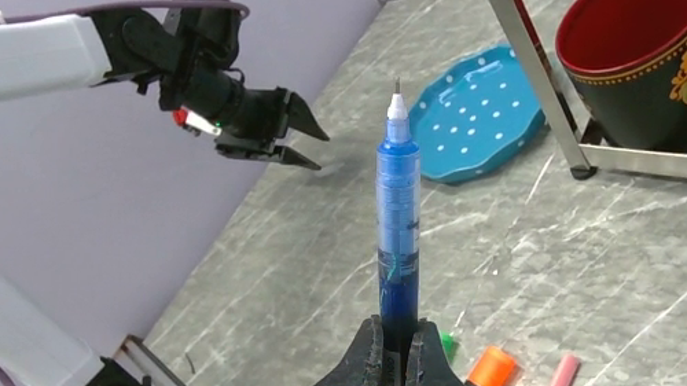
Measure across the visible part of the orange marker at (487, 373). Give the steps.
Actual span ~ 2.7 cm
Edge pixels: (475, 365), (504, 385)
Apparent span = sqrt((504 - 475)**2 + (385 - 365)**2) = 35 px
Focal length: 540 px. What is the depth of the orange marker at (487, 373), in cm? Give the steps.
Distance = focal length * actual span / apparent span = 540 * 2.7 / 35 = 41.7 cm
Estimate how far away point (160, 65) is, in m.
0.521
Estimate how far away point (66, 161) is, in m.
0.707
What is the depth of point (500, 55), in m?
0.636
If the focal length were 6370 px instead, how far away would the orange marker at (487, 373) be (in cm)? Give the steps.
Distance = focal length * actual span / apparent span = 6370 * 2.7 / 35 = 491.4 cm
